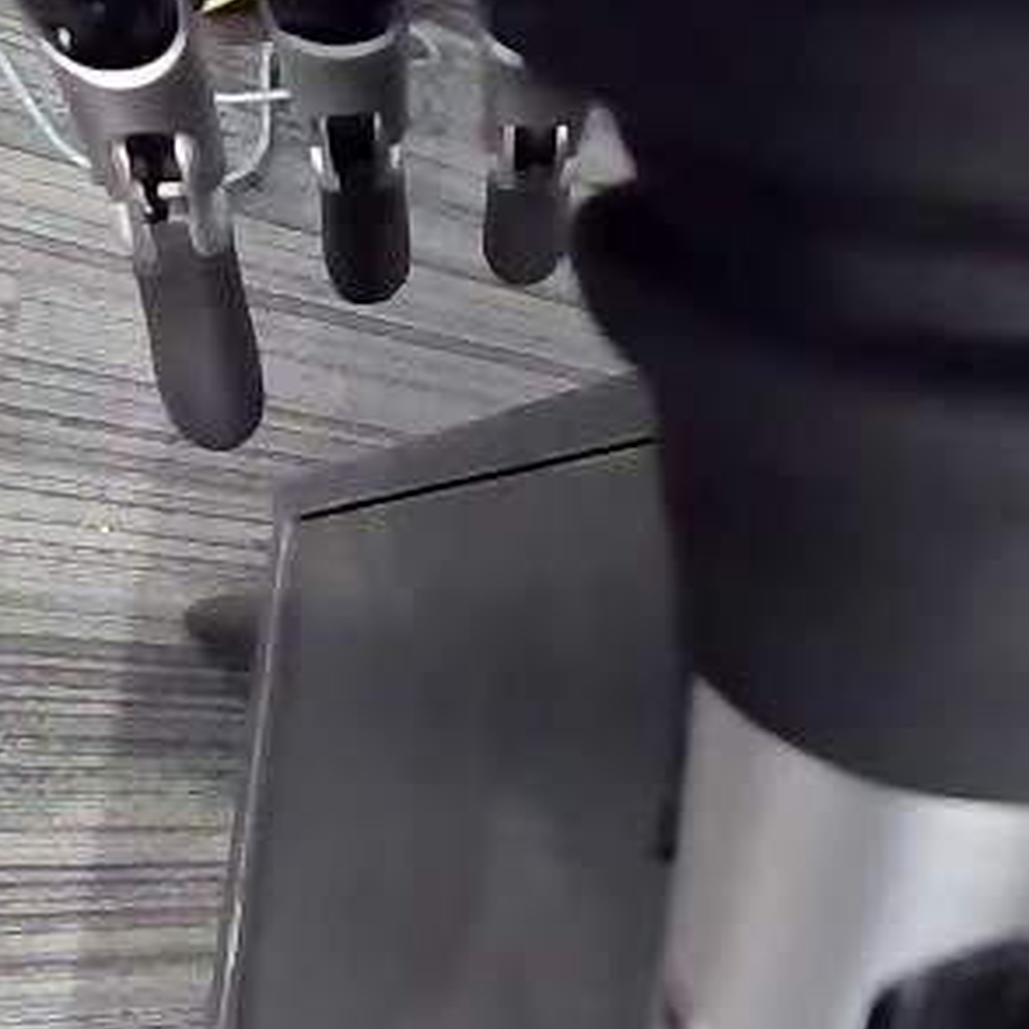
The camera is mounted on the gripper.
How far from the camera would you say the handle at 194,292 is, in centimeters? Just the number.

15.1

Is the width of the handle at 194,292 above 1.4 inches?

No.

